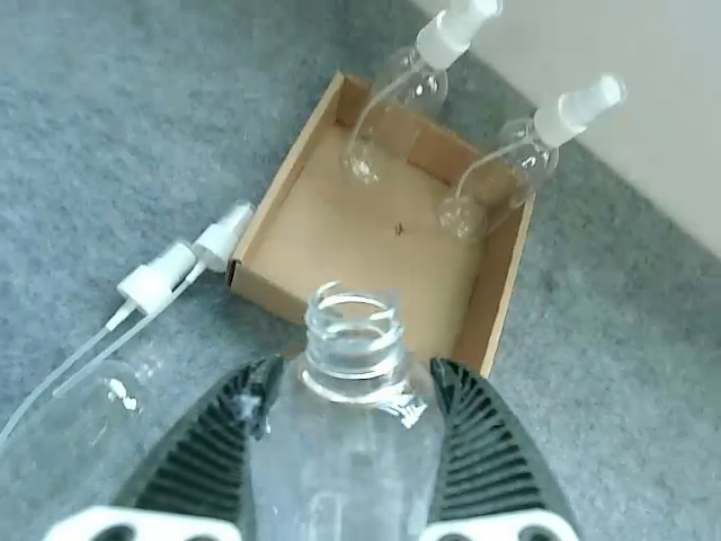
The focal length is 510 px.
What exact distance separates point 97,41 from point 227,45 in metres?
0.081

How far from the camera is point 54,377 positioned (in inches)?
9.91

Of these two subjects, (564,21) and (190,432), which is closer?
(190,432)

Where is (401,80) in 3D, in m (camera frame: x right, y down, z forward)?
(0.016, -0.107, 0.285)

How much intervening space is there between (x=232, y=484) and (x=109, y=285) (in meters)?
0.225

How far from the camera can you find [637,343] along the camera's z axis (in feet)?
1.246

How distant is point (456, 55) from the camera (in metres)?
0.256

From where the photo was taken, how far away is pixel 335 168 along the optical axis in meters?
0.348

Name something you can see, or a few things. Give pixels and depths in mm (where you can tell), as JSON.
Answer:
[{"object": "clear bottle", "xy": [344, 445]}, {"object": "cardboard box", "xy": [389, 241], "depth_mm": 341}]

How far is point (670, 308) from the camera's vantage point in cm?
40.4

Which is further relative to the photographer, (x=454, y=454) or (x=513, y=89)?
(x=513, y=89)

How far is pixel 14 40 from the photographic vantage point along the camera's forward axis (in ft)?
1.009

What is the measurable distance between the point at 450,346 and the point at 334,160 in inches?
5.83

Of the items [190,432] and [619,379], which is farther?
[619,379]

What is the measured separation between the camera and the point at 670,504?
1.107 feet

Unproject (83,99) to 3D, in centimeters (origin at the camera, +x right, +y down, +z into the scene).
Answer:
(-17.5, -10.4, 30.9)

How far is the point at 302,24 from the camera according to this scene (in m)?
0.385

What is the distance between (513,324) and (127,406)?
0.241 metres
